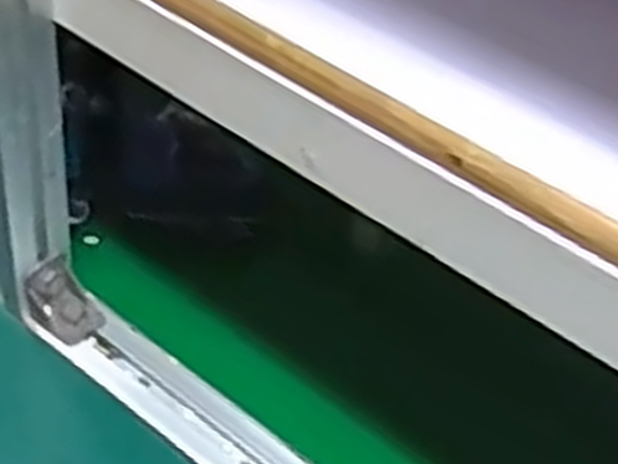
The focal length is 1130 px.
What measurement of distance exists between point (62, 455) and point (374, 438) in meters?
0.202

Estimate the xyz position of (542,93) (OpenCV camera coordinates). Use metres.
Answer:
(0.113, -0.067, 0.575)

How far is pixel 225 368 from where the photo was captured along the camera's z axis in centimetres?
70.6

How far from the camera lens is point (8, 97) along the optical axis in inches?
20.83

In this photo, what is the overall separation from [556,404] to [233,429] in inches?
8.48

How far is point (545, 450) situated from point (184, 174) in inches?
10.82

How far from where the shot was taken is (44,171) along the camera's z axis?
570 millimetres

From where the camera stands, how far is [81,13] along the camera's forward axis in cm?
52.0

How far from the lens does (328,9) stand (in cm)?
57.7

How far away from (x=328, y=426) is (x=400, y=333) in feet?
0.242

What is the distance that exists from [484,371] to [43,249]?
0.924 feet

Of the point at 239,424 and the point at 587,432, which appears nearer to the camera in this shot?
the point at 239,424

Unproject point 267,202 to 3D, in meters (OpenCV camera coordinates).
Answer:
(-0.027, -0.018, 0.704)

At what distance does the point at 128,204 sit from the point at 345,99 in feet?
0.895

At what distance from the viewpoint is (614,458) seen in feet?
2.231

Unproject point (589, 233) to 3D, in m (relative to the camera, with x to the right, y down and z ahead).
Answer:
(0.093, 0.001, 0.390)

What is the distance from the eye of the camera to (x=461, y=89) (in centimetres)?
58.6

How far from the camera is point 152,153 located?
69.2cm

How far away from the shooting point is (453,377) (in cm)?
70.4

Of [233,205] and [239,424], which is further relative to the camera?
[233,205]
